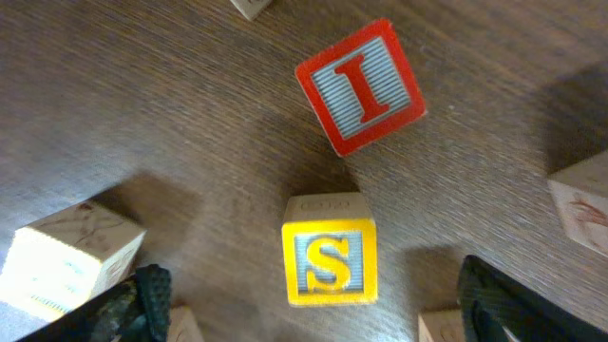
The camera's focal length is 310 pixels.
Q1. If I pad the canvas so the plain wooden cube @ <72, 250> ends up centred, which side needs the extra padding, left or right? Answer in JSON.
A1. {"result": "left"}

Q2. When pixel columns are numbered from the right, which object has the smaller column index, the yellow-faced cube @ <328, 224> or the plain wooden cube @ <72, 250>? Answer in JSON.
A2. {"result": "the yellow-faced cube"}

